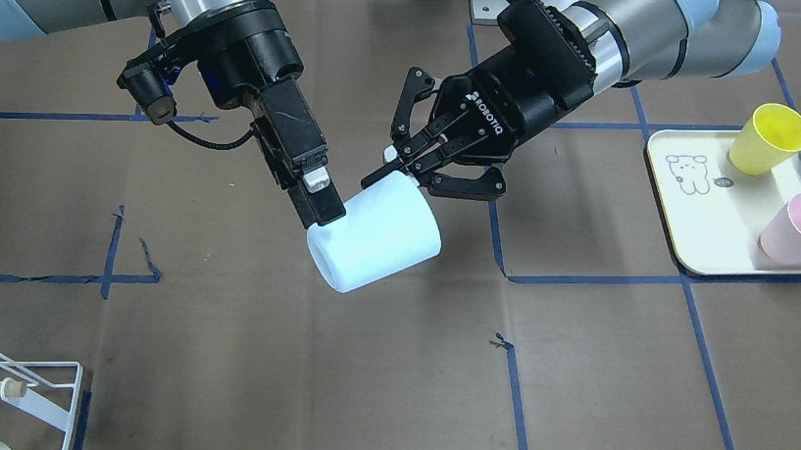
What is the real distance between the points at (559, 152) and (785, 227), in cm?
29.0
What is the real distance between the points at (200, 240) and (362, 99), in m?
0.308
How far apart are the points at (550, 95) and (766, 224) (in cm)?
53.3
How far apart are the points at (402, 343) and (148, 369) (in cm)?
29.8
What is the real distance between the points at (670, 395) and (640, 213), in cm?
24.1
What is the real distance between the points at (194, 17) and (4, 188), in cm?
54.3
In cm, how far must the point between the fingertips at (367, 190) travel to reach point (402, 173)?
3.4
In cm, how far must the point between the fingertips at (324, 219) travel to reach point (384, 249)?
5.4
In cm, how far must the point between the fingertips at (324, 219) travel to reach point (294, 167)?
7.1
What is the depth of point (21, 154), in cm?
92.1
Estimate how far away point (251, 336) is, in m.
0.809
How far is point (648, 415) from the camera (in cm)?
79.2
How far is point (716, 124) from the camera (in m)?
0.994
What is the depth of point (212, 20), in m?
0.499
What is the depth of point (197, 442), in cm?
75.1
